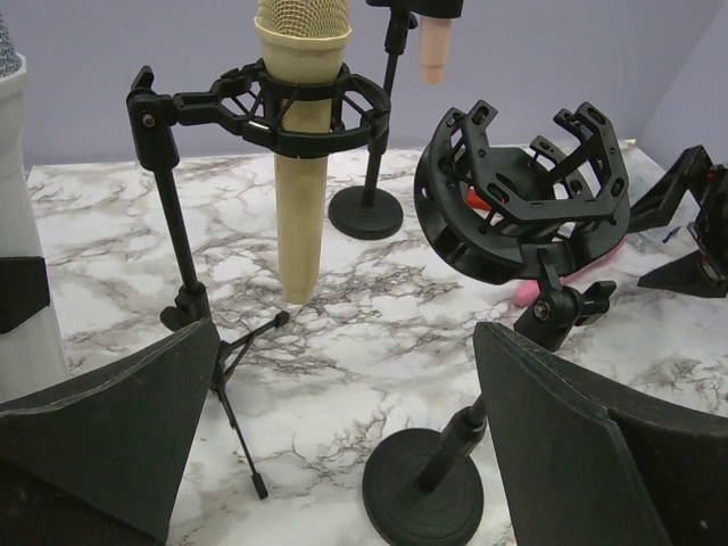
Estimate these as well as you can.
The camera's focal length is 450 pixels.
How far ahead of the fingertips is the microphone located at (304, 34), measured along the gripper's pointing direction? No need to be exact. 15 cm.
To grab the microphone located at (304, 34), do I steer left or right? Left.
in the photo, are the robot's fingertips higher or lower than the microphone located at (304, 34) Lower.
